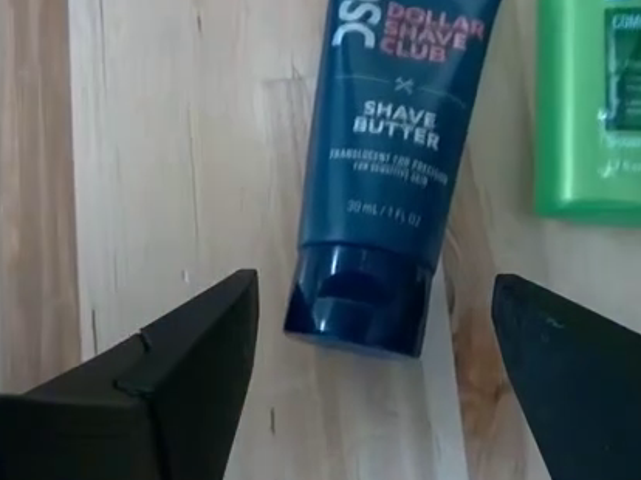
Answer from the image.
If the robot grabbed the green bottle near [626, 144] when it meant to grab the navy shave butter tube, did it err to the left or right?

right

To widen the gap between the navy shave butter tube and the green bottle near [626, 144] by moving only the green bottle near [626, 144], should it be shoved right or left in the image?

right

